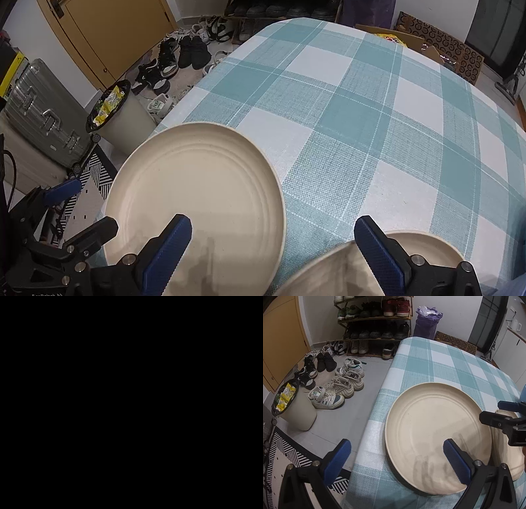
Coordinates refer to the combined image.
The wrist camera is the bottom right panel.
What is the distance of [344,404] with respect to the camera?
71.9 cm

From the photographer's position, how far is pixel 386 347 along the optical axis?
969mm

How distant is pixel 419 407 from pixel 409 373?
10.4 cm

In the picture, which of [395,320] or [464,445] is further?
[395,320]

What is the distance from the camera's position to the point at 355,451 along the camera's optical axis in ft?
1.817

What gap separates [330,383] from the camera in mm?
738

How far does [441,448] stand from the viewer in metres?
0.156

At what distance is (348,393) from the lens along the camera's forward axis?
70.6 cm

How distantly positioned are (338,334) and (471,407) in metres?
1.606

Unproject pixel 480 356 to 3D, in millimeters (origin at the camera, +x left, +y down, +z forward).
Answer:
(-1526, -850, 1382)

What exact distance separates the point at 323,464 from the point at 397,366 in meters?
0.260

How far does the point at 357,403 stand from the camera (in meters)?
0.732

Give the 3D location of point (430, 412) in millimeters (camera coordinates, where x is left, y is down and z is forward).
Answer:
(-64, 17, 190)

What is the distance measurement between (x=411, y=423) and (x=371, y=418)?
0.222ft

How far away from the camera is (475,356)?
383mm

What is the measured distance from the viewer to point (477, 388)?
25.2cm

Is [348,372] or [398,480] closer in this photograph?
[398,480]

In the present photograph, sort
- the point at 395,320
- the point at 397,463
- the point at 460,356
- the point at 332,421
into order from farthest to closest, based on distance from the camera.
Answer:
the point at 395,320, the point at 332,421, the point at 460,356, the point at 397,463

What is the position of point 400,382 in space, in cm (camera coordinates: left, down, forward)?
(-1.4, -4.3, 23.6)

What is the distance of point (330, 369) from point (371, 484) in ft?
3.530

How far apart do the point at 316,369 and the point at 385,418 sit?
115.3cm

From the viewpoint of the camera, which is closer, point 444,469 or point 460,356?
point 444,469

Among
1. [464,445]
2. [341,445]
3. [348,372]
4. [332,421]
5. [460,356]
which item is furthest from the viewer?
[348,372]
